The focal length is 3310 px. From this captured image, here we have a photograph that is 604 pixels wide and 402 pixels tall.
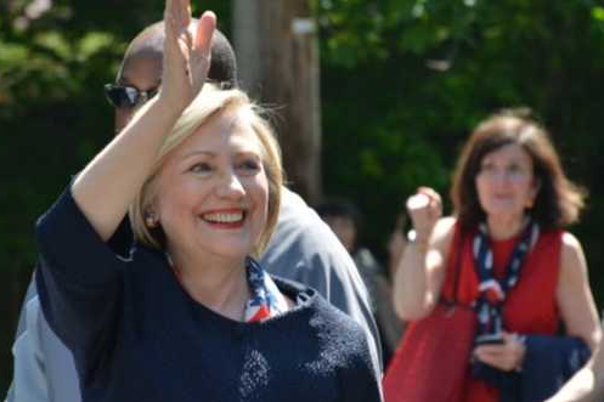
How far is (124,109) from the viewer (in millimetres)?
6621

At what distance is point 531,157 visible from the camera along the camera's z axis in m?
12.3

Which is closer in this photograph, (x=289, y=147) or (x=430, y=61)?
(x=289, y=147)

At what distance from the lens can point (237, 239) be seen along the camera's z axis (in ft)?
19.1

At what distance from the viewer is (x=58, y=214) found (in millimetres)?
5398

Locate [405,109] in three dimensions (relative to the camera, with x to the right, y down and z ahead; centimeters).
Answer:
(77, -68, 2453)

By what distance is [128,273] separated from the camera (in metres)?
5.77

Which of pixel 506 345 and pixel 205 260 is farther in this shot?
pixel 506 345

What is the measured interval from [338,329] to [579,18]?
860 inches

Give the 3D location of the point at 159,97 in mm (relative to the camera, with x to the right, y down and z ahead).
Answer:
(-233, -169, 5417)

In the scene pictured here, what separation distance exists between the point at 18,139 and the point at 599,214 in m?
9.75

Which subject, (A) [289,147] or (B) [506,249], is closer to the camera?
(B) [506,249]

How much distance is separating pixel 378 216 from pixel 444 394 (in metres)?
14.9

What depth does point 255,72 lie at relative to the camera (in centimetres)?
1643

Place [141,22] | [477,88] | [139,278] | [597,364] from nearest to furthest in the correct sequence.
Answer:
[139,278], [597,364], [141,22], [477,88]

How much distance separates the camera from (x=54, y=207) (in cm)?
548

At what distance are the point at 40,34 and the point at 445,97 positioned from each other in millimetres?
3526

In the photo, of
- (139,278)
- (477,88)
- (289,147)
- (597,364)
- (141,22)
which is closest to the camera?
(139,278)

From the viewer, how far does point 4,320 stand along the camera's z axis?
24.1 m

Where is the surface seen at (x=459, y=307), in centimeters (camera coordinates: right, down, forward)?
(57, 38, 1187)

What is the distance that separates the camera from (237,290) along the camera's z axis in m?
5.97

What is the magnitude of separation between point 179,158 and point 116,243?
0.82ft

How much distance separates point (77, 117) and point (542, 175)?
36.9 feet
